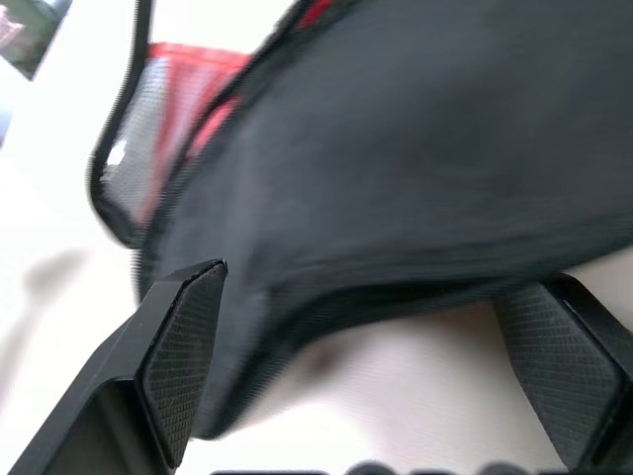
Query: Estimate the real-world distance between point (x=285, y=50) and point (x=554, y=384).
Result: 0.160 metres
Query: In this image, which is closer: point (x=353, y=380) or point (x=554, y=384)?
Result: Point (x=554, y=384)
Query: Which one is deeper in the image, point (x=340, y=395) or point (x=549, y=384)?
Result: Point (x=340, y=395)
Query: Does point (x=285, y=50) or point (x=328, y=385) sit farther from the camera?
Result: Point (x=285, y=50)
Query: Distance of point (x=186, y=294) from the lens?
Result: 0.078 metres
